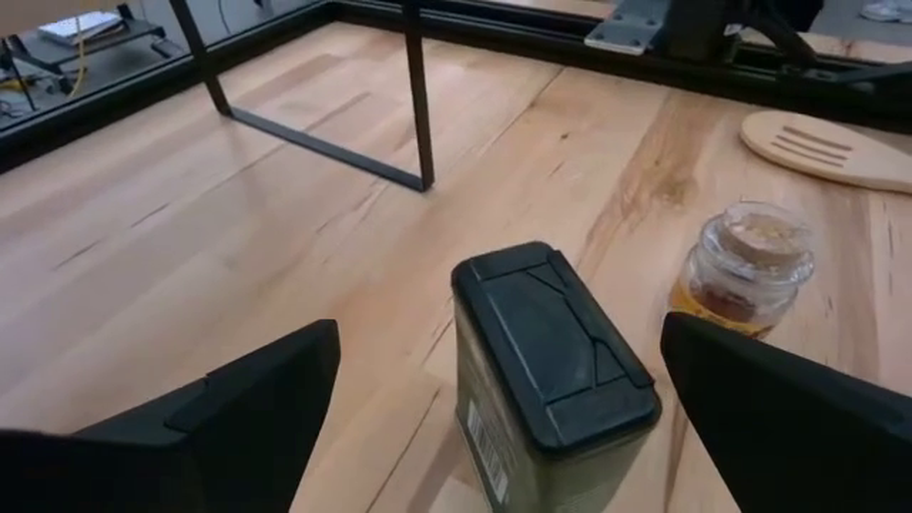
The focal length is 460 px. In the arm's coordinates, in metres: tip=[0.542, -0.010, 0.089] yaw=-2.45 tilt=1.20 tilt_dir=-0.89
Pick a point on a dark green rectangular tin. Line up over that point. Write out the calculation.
Dark green rectangular tin: pixel (553, 374)
Going straight down, the gripper lands at: (502, 341)
Error right in the image ≈ 0.011 m
Error up in the image ≈ -0.010 m
Image right, in the arm's axes = (cos(yaw), sin(yaw)) = (cos(-2.45), sin(-2.45)) = (-0.770, -0.638)
Image up, in the arm's axes = (-sin(yaw), cos(yaw)) = (0.638, -0.770)
Move = error right · image right + error up · image up = 0.011 · (-0.770, -0.638) + (-0.010) · (0.638, -0.770) = (-0.015, 0.001) m
New position = tip + move = (0.542, -0.010) + (-0.015, 0.001) = (0.527, -0.009) m
Length of the move = √((-0.015)² + 0.001²) = 0.015 m
Lined up before moving (within 0.02 m)? 0.015 < 0.02, so yes
